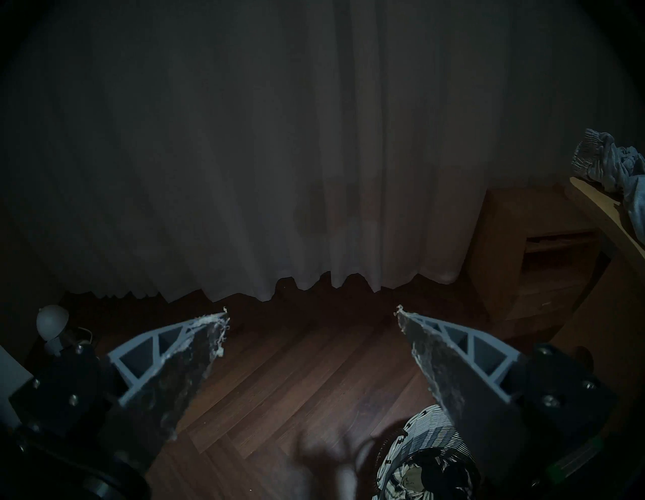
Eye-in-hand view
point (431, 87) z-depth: 62.0 centimetres.
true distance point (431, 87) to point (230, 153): 61.9 centimetres.
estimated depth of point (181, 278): 110.3 centimetres.
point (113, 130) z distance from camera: 66.2 centimetres.
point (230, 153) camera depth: 73.7 centimetres.
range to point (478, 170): 76.8 centimetres.
